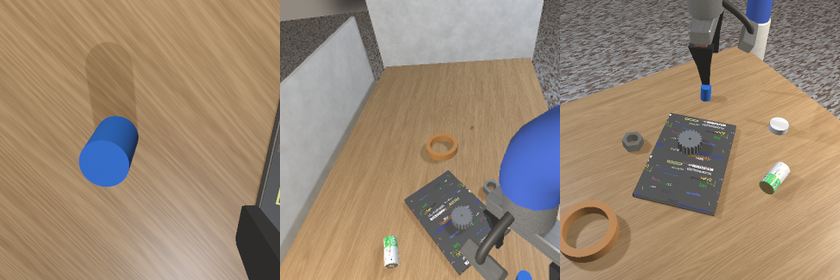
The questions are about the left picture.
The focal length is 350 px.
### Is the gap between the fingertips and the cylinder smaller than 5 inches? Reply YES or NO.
YES

